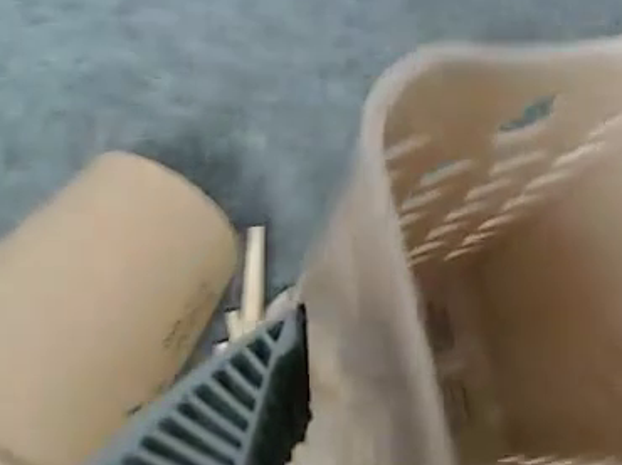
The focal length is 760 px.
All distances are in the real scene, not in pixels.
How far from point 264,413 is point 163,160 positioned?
18.7 cm

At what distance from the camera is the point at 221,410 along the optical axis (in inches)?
4.17

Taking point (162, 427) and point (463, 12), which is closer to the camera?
point (162, 427)

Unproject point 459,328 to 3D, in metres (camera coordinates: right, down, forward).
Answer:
(0.052, 0.034, 0.263)

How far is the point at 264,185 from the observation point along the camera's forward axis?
278mm

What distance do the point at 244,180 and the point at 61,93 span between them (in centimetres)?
7.3

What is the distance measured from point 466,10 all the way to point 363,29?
4.4cm

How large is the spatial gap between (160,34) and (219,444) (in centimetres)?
22.5

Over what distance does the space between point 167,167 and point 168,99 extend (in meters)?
0.027

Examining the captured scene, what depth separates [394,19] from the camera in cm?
30.1

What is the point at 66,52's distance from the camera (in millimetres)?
291

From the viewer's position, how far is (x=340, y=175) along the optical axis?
0.280 metres

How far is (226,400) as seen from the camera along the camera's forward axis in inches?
4.18

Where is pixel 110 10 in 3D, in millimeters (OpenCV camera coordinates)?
(-74, -83, 297)

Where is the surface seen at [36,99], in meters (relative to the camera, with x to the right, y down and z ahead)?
(-0.097, -0.047, 0.285)

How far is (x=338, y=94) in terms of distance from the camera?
290 millimetres

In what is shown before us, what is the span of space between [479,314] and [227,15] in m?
0.149

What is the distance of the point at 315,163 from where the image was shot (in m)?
0.282

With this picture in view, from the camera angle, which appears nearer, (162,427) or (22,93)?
(162,427)

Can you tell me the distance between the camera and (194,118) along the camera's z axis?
0.285 meters
